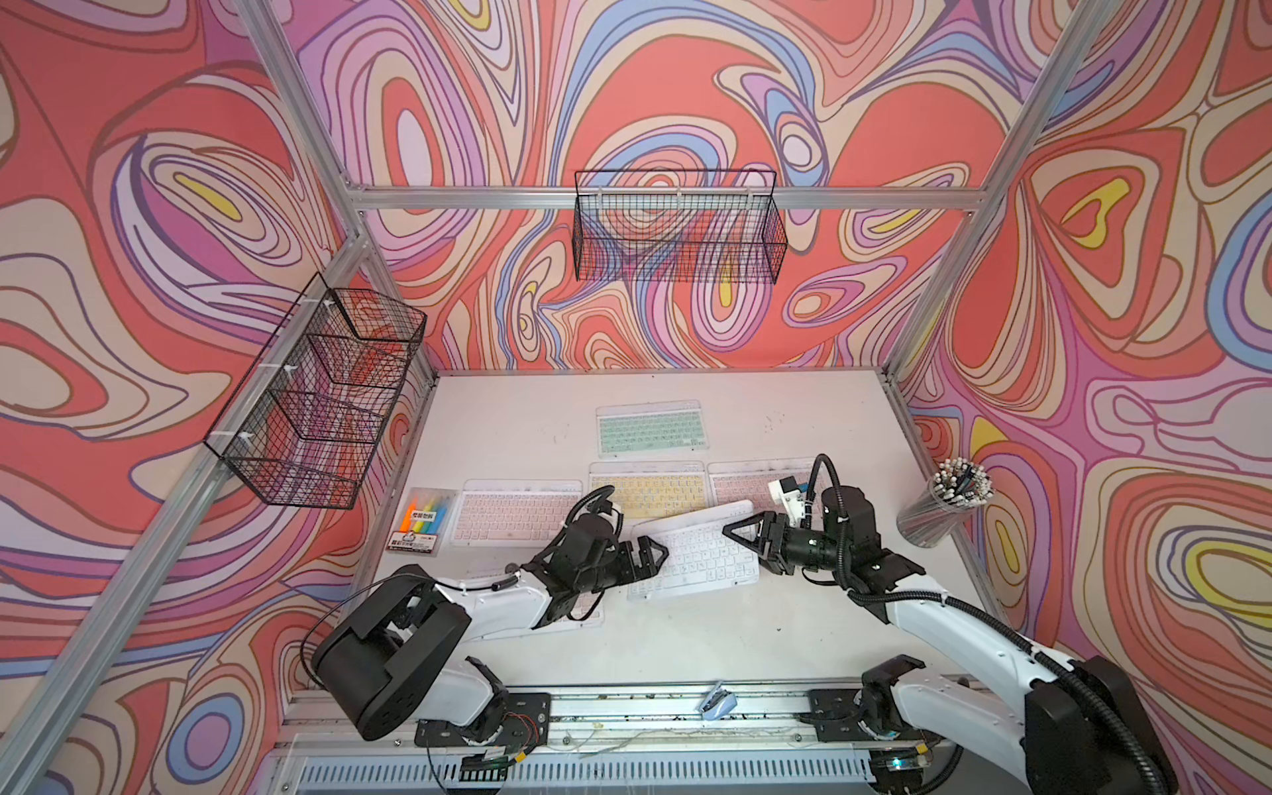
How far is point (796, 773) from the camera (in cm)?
71.3
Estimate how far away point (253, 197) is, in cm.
70.6
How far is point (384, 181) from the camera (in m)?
0.899
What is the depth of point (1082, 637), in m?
0.733
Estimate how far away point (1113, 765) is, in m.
0.416
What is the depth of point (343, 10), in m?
0.708
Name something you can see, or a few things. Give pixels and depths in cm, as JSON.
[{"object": "green keyboard", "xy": [634, 428], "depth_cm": 111.7}, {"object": "blue white binder clip", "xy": [721, 702], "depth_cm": 75.1}]
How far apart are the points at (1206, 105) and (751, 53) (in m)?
0.566
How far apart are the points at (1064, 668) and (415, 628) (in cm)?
61.8
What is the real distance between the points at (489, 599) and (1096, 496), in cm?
85.0
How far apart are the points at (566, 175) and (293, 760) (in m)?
1.045
